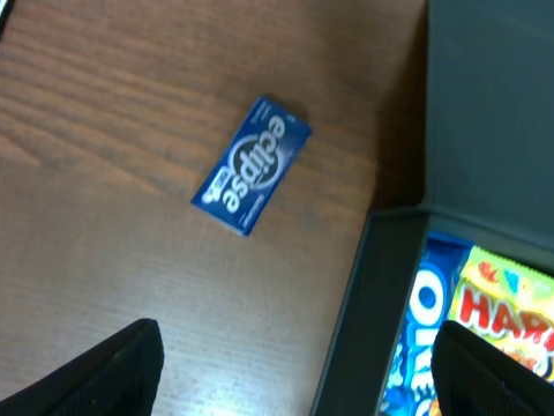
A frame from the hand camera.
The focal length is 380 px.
I'd like to know the distance between the spot at (52, 199) and the spot at (223, 304). (in mm) -> Around 122 millimetres
What's the 3D distance the spot at (227, 190) to the spot at (534, 142), in mm? -> Around 175 millimetres
Depth estimate for the spot at (171, 343), please. (in mm) -> Around 235 millimetres
How far into the scene is the spot at (52, 199), counting from the camera, in mm? -> Around 233 millimetres
How far into the scene is the spot at (531, 221), counting from the camera, in mm? -> Around 176 millimetres
